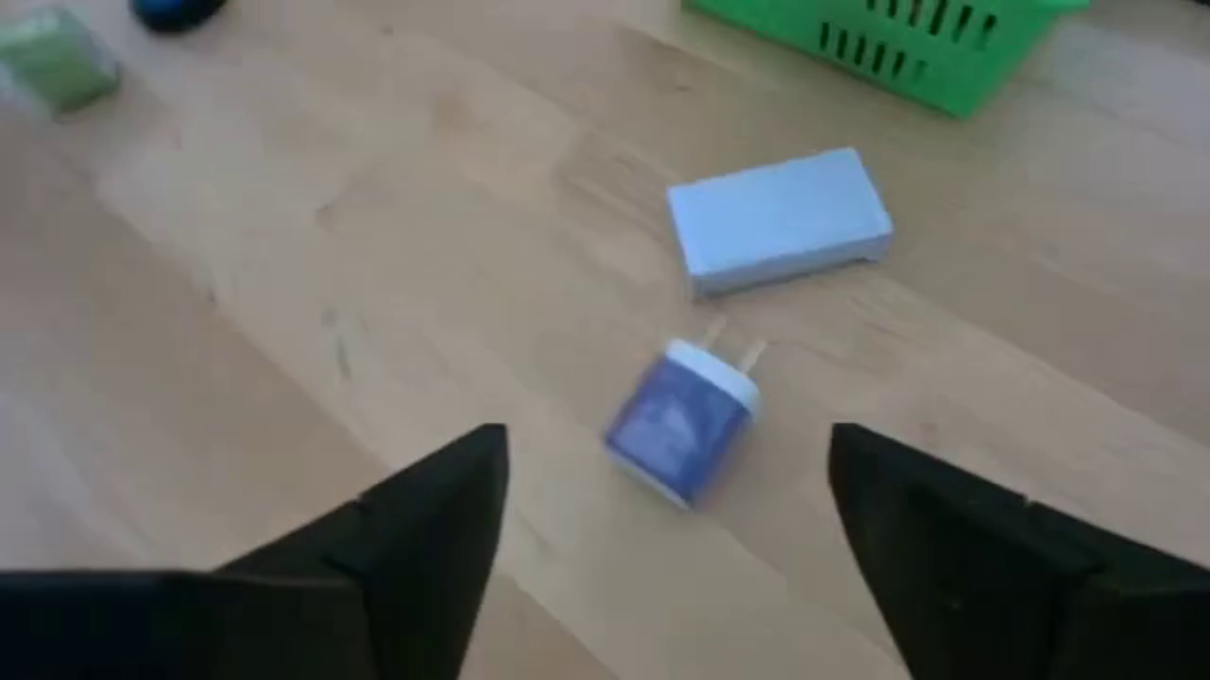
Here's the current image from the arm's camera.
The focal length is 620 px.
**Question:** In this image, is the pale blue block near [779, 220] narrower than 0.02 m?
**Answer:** Nope

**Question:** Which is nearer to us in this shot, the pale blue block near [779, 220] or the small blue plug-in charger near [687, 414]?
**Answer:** The small blue plug-in charger

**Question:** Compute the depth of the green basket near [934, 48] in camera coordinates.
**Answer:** ~0.190 m

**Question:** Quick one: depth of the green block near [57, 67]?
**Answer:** ~0.261 m

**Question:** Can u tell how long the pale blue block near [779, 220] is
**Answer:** ~0.060 m

